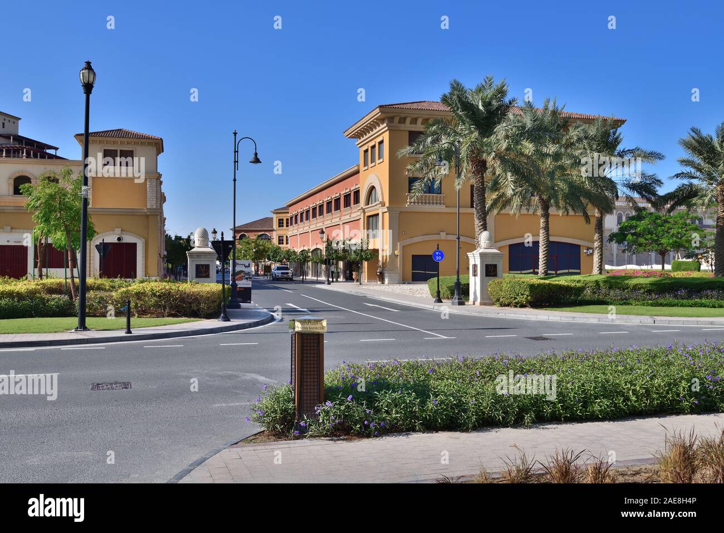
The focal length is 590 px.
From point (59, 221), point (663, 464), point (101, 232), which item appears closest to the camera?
point (663, 464)

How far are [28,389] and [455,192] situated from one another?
4605 cm

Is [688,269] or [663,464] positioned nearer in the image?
[663,464]

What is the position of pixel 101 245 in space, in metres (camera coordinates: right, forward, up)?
(-9.29, 21.16, 0.77)

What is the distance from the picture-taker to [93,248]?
41.6 meters

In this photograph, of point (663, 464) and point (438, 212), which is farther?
point (438, 212)

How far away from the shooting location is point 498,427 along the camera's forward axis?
22.4 ft

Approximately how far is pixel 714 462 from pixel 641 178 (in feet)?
129

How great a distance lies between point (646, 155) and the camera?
1532 inches

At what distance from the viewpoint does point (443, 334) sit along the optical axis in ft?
55.2

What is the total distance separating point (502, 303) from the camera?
26844 mm

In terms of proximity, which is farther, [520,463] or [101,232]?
[101,232]

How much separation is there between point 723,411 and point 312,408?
5304 millimetres

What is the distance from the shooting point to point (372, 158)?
5569 cm

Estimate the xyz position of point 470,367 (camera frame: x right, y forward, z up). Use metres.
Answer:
(1.58, 8.67, -1.48)

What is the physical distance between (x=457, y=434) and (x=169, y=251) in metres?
57.9

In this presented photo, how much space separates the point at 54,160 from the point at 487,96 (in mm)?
32140

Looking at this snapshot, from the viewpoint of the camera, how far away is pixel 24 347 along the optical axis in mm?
13781

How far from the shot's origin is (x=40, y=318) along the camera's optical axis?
19062 millimetres

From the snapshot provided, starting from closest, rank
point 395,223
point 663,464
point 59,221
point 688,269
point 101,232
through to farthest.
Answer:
point 663,464 → point 59,221 → point 101,232 → point 395,223 → point 688,269

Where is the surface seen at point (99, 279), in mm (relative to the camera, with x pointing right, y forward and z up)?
(-11173, 25281, -534)

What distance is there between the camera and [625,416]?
7.34m

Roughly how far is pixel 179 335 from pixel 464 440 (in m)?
11.7
